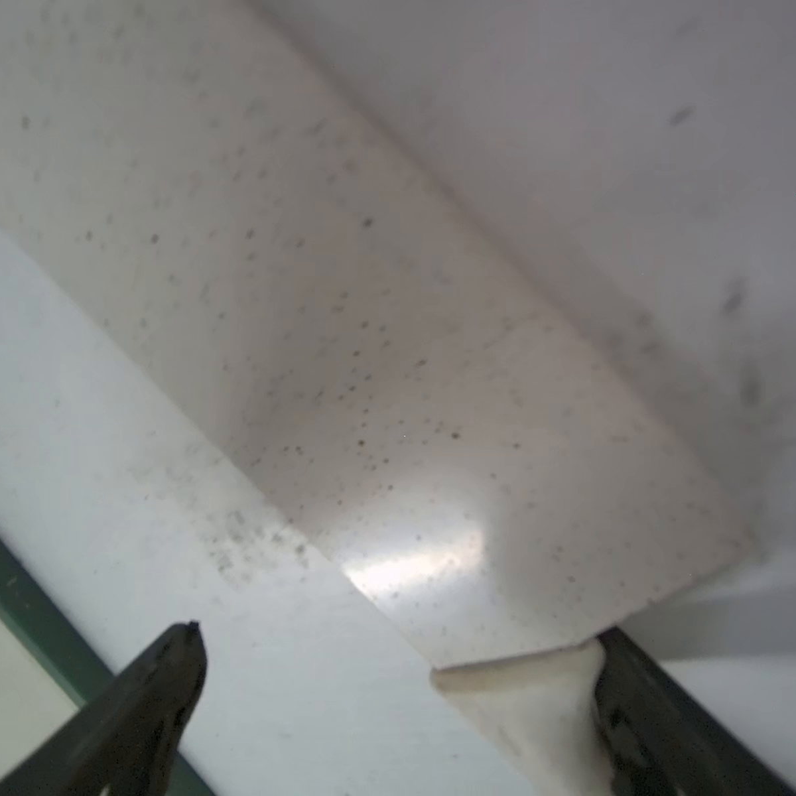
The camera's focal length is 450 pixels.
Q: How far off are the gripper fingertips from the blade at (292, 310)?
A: 2.7 in in a straight line.
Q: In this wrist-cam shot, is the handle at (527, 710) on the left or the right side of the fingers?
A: It's right for the handle at (527, 710).
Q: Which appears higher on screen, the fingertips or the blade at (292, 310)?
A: The blade at (292, 310) is higher in the 2D image.
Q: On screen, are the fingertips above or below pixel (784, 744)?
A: The fingertips appear above pixel (784, 744) in the image.
